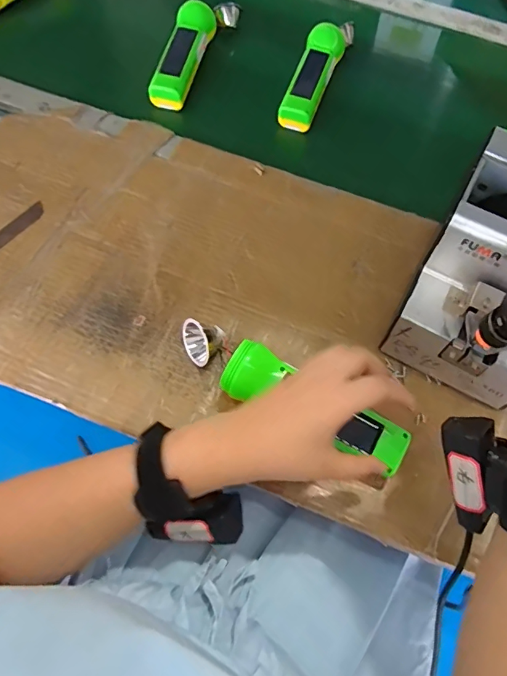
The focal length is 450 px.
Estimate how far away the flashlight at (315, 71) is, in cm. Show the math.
Edges: (347, 22), (293, 131)
Physical span ≈ 16.3 cm
Span in the image = √((347 - 293)² + (131 - 22)²) = 122 px
Depth = focal length × physical span / span in the image = 450 × 16.3 / 122 = 60.1 cm
